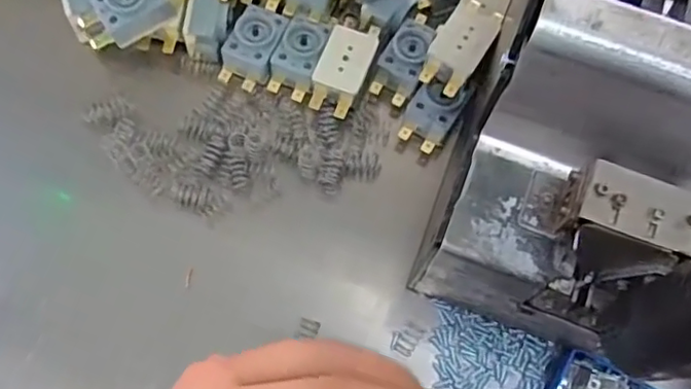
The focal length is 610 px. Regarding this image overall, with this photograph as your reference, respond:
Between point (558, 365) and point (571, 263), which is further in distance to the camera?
point (558, 365)

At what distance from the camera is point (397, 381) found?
0.218 metres

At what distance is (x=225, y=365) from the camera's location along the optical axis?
21.2cm

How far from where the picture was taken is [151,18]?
1.099 ft

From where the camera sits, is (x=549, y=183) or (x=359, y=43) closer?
(x=549, y=183)

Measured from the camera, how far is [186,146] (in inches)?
13.13

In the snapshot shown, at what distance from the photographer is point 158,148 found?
32.8 cm

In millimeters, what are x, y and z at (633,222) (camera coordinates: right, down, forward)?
(105, 11, 224)

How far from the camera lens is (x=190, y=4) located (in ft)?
1.144

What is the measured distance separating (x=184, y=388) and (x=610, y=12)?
0.191 meters

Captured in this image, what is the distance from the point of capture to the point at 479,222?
0.810 ft

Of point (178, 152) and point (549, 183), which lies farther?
point (178, 152)

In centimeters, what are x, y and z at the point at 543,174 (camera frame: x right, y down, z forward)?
(8.2, -0.8, 25.5)

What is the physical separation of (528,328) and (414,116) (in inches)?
5.03

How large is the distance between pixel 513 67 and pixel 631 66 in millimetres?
39

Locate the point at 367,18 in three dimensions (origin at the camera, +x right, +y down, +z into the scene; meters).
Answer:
(0.012, -0.099, 0.356)

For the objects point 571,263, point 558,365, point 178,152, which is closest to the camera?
point 571,263

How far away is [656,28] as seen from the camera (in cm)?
20.6

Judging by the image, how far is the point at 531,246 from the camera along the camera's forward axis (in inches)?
9.60

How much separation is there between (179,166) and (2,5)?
6.65 inches

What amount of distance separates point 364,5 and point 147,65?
133 millimetres

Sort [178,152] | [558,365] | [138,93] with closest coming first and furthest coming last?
[558,365] < [178,152] < [138,93]

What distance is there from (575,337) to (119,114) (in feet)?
0.875
